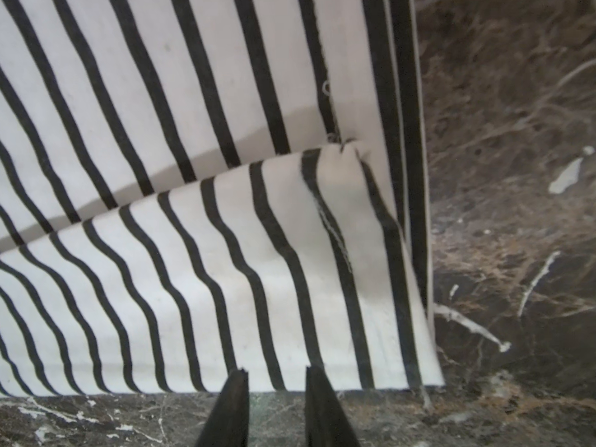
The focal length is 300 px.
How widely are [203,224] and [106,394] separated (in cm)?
13.6

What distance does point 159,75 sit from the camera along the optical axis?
0.311ft

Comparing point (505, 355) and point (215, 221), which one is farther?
point (505, 355)

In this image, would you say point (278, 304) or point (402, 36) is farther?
point (278, 304)

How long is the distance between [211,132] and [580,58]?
107 millimetres

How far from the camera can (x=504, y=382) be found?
139 mm

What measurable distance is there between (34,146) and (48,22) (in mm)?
43

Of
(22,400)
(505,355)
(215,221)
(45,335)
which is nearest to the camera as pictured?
(215,221)

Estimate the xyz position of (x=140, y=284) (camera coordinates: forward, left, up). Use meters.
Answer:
(0.132, 0.071, -0.025)

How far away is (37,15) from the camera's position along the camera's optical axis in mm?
89

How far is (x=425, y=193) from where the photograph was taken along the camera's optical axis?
106 mm

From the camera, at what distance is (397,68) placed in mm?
90

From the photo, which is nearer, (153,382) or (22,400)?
(153,382)

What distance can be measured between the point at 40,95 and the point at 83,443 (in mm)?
217

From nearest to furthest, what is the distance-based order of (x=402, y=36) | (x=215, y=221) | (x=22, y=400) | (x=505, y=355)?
1. (x=402, y=36)
2. (x=215, y=221)
3. (x=505, y=355)
4. (x=22, y=400)

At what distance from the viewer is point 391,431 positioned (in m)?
0.161

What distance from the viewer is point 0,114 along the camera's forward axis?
10.5 centimetres

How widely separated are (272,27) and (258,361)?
12.7 cm

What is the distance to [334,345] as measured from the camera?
0.436 feet

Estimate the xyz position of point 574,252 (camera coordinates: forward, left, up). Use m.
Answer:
(0.111, -0.093, -0.009)

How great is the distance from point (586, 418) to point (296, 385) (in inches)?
4.94

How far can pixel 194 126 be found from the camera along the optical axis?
0.101 metres

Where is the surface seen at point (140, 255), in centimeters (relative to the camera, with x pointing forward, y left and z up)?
(12.5, 6.7, -1.3)
